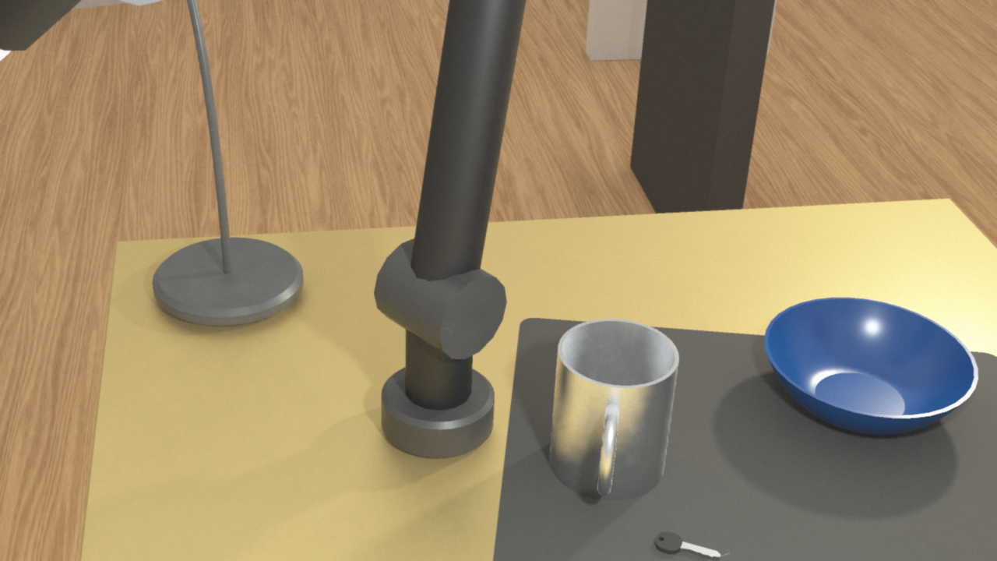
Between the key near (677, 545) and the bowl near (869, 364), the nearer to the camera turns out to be the key.
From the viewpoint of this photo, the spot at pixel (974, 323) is 124 cm away.
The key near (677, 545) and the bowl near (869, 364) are 30 cm apart.
